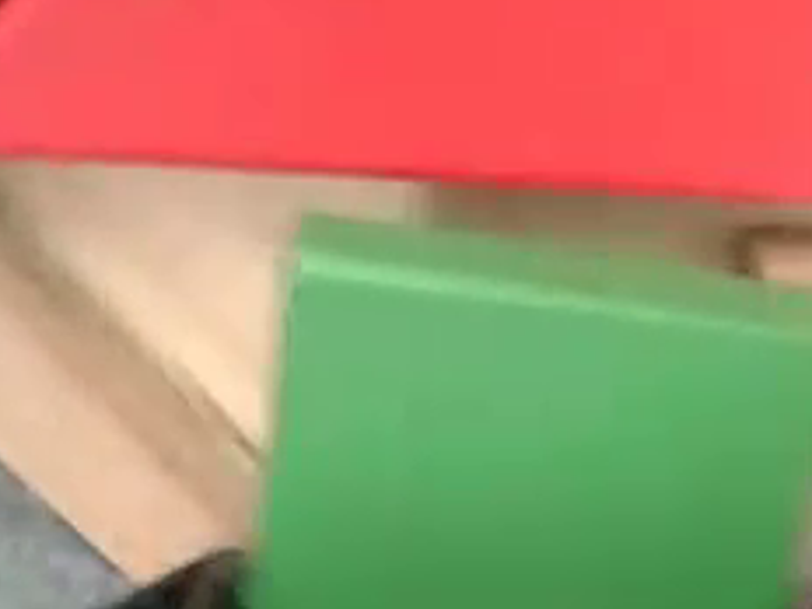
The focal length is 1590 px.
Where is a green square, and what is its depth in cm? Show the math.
Pixel: (544, 470)
Endpoints: (276, 456), (798, 537)
Size in pixels = √((798 − 276)² + (537 − 456)²) = 528 px
True size ≈ 3.8 cm
Distance = focal length × true size ÷ size in pixels = 1590 × 3.8 ÷ 528 = 11.4 cm
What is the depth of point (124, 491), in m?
0.128
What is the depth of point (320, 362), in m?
0.111
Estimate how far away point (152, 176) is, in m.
0.127
